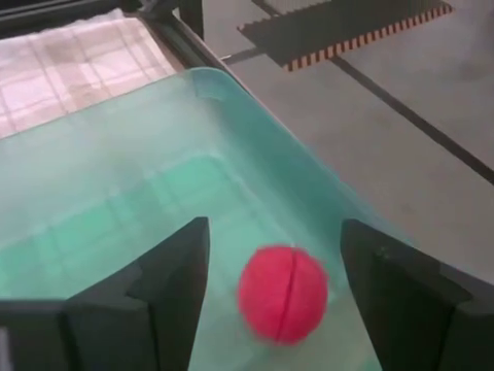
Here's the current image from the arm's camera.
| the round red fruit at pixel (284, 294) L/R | Right. |
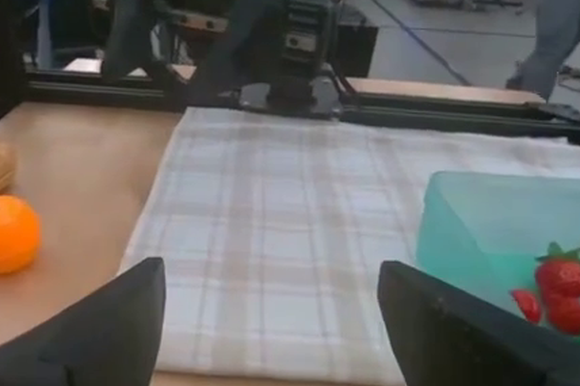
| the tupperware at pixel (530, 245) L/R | Right. |
